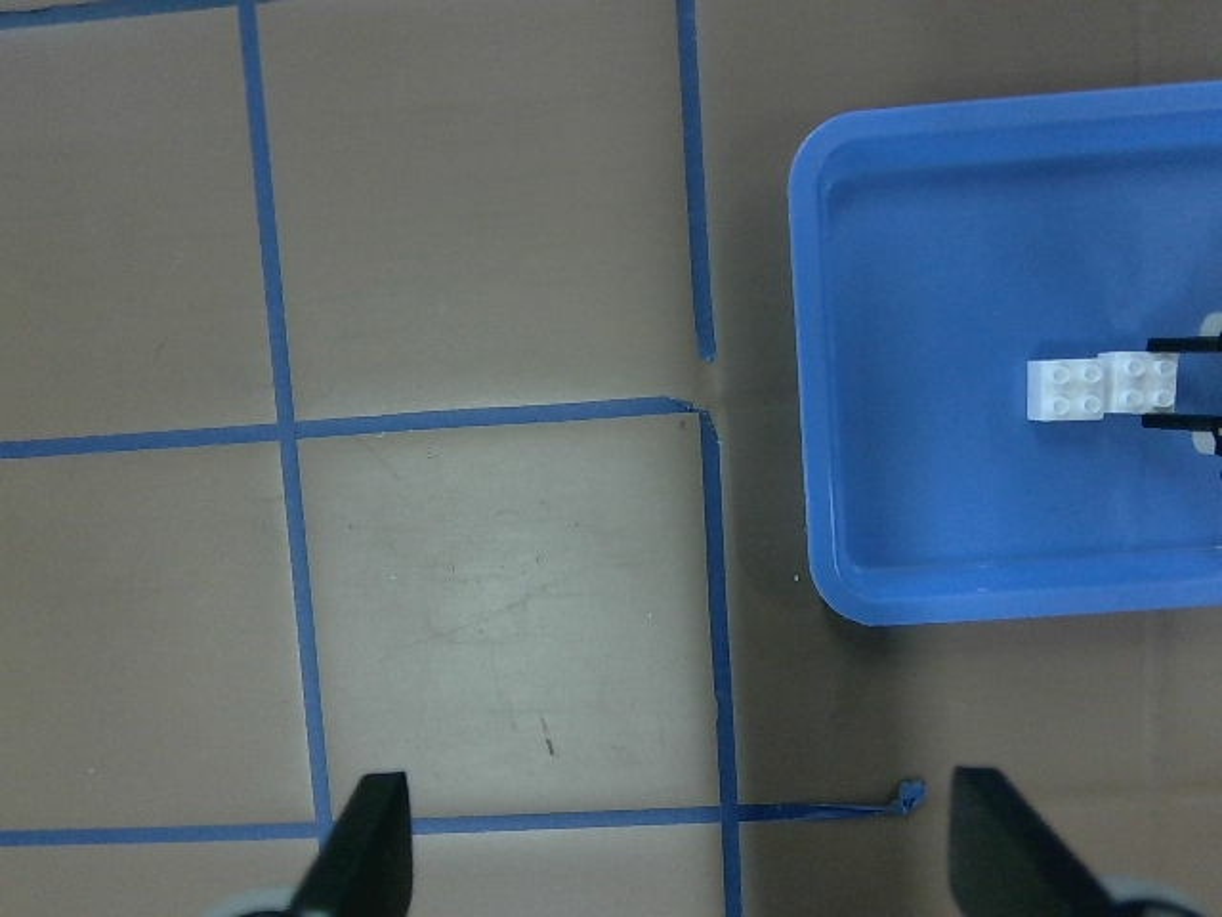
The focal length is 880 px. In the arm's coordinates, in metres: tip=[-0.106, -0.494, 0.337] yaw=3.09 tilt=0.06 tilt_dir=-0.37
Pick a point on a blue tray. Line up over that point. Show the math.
Blue tray: pixel (812, 383)
Going straight down, the gripper lands at: (670, 508)
Error right in the picture ~ 0.073 m
Error up in the picture ~ 0.071 m
Picture right, in the arm's axes = (cos(yaw), sin(yaw)) = (cos(3.09), sin(3.09)) = (-0.999, 0.052)
Picture up, in the arm's axes = (-sin(yaw), cos(yaw)) = (-0.052, -0.999)
Move = error right * picture right + error up * picture up = 0.073 * (-0.999, 0.052) + 0.071 * (-0.052, -0.999) = (-0.077, -0.067) m
New position = tip + move = (-0.106, -0.494) + (-0.077, -0.067) = (-0.183, -0.561) m
Length of the move = sqrt((-0.077)**2 + (-0.067)**2) = 0.102 m
Lined up before moving (within 0.02 m)? 0.102 >= 0.02, so no
